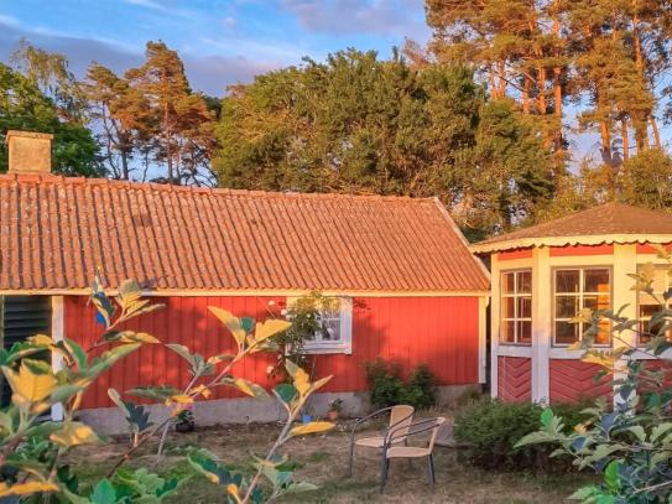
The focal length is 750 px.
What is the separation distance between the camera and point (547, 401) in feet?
35.4

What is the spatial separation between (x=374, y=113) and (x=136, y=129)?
1610 centimetres

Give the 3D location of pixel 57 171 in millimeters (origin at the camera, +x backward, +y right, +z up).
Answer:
(-27314, -10048, 2905)

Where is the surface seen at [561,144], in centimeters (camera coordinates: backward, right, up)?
(-2731, 827, 396)

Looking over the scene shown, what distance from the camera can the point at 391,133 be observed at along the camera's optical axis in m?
23.8

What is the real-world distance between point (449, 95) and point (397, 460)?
16.5 metres

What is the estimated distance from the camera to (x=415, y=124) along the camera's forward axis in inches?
933

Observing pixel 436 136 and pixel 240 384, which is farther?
pixel 436 136

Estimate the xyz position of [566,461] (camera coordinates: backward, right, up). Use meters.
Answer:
(-8.58, 2.66, -2.41)

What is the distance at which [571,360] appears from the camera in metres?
11.4

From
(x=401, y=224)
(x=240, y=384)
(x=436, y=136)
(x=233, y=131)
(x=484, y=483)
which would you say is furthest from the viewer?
(x=233, y=131)

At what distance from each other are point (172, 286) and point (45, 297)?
3073 millimetres

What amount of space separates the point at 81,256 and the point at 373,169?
12863 mm

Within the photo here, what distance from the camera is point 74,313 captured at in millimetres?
11835

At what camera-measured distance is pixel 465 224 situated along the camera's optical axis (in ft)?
76.9

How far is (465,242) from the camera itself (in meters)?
15.5

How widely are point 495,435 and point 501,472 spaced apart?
2.18ft

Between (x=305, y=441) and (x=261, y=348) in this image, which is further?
(x=305, y=441)

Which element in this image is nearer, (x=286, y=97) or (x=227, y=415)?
(x=227, y=415)

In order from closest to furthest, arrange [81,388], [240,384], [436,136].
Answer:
[81,388], [240,384], [436,136]

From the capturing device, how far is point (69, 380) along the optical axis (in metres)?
1.22

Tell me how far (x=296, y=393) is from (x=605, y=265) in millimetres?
10593

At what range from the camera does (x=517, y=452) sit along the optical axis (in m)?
8.57
